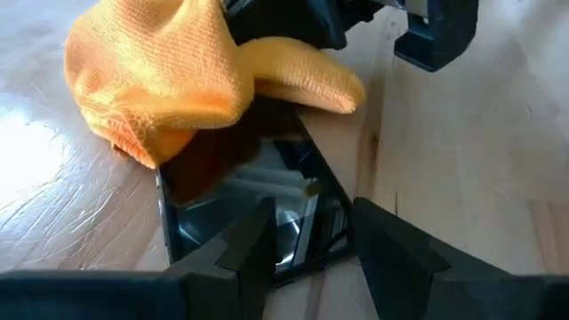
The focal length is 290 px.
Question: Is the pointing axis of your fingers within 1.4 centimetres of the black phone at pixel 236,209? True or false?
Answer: False

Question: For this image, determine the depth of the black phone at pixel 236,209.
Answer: About 12.0 centimetres

